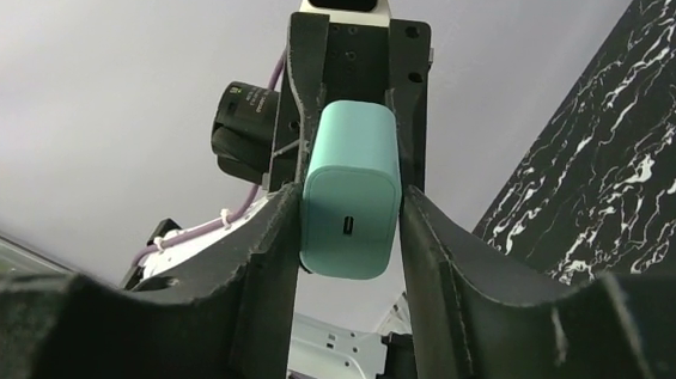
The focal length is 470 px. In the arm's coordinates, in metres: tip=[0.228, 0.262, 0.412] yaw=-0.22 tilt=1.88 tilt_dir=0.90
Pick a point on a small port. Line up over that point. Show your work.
Small port: at (348, 225)
Going straight down, the gripper lands: below the picture
Offset right in the picture ≈ -0.002 m
Offset up in the picture ≈ -0.014 m, ignoring height (the point only appears above the landing spot because of the viewpoint)
Picture right, in the arm's axes = (cos(yaw), sin(yaw)) = (cos(-0.22), sin(-0.22)) = (0.976, -0.218)
Picture up, in the arm's axes = (-sin(yaw), cos(yaw)) = (0.218, 0.976)
Move = offset right * picture right + offset up * picture up = -0.002 * (0.976, -0.218) + (-0.014) * (0.218, 0.976) = (-0.005, -0.013) m
Goal = tip + move = (0.228, 0.262) + (-0.005, -0.013) = (0.223, 0.249) m
Distance to move = sqrt((-0.005)^2 + (-0.013)^2) = 0.014 m
Lined up already (within 0.02 m)? 0.014 < 0.02, so yes
